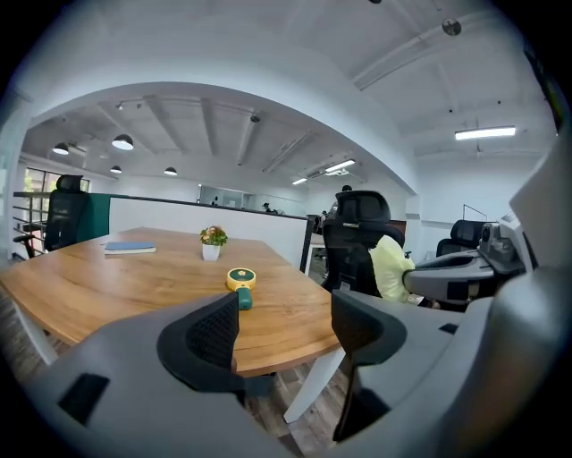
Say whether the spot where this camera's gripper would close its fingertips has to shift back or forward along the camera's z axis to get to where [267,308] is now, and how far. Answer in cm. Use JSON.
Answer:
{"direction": "forward", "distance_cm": 18.4}

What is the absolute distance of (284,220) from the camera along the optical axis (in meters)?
1.236

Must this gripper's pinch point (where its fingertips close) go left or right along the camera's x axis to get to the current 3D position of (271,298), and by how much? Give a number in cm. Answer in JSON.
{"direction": "left", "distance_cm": 4.5}

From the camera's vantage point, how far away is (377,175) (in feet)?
13.350

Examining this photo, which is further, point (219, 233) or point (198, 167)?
point (198, 167)

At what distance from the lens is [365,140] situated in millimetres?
1763

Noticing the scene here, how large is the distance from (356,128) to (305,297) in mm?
2400

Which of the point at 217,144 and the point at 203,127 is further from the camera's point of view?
the point at 217,144

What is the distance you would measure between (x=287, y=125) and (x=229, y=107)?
61.15 inches

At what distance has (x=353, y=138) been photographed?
1.635 m

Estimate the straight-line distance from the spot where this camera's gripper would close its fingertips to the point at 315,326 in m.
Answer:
0.218

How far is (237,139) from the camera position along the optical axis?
393.1 cm

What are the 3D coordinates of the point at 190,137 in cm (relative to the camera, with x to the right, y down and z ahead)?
(-320.1, -308.7, 353.4)

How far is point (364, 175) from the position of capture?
14.271 ft

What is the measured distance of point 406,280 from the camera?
0.123 m

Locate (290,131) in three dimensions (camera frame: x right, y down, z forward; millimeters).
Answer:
(138, -2728, 3327)

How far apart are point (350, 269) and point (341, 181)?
511.0cm

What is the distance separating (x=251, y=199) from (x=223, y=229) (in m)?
4.305

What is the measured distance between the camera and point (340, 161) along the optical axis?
401.3 cm

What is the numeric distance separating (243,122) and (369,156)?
3.346 meters

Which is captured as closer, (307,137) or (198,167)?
(307,137)

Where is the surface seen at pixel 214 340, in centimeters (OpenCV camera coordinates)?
(-3.7, 5.8, 5.3)

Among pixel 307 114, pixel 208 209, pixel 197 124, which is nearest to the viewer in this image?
pixel 208 209

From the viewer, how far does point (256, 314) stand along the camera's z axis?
0.871 ft

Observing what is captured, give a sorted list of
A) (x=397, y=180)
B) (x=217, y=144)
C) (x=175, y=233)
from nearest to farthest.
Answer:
1. (x=175, y=233)
2. (x=397, y=180)
3. (x=217, y=144)

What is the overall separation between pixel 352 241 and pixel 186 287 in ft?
2.603

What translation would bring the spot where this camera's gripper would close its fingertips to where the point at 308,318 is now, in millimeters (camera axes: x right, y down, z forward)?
(47, 156, 168)
